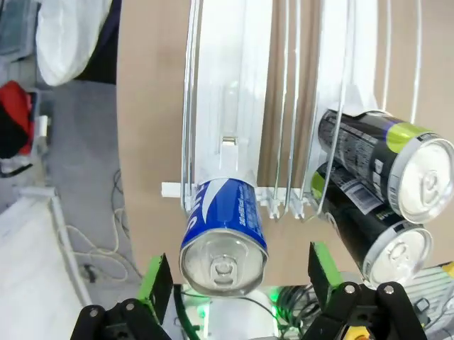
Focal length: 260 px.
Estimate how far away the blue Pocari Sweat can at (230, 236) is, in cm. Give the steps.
Real span ~ 4.4 cm
Edge pixels: (184, 236), (263, 236)
Span in pixels = 263 - 184 = 79 px
Depth = focal length * real span / span in pixels = 260 * 4.4 / 79 = 14.5 cm
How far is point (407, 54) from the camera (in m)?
0.223
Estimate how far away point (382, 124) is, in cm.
14.9
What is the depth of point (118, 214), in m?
1.314
